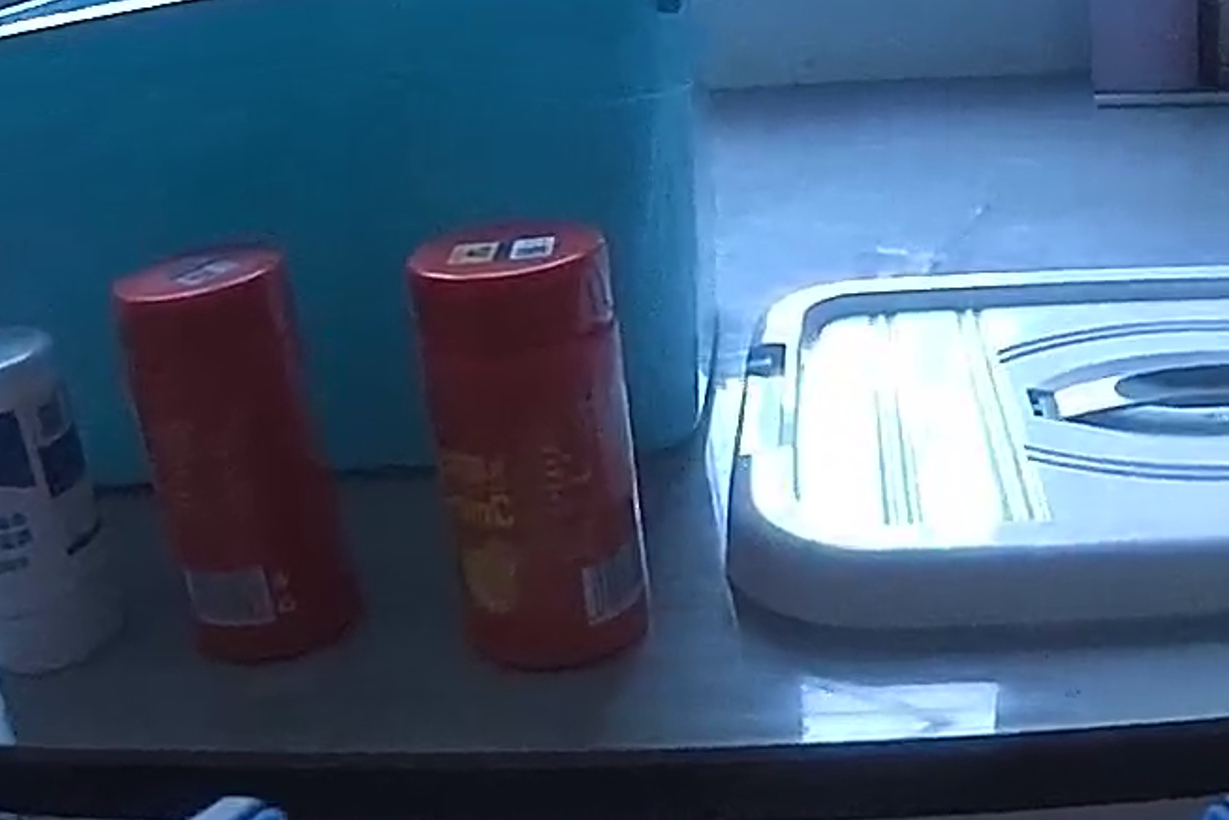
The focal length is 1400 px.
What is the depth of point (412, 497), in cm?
46.1
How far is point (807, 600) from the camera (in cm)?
37.6
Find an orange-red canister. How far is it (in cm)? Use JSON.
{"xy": [528, 469], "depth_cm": 33.8}
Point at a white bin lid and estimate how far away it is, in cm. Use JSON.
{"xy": [1220, 439], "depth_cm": 43.1}
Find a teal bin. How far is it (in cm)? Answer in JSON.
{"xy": [320, 209], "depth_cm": 41.8}
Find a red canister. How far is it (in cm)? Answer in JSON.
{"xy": [233, 454], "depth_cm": 35.2}
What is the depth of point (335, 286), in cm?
43.2
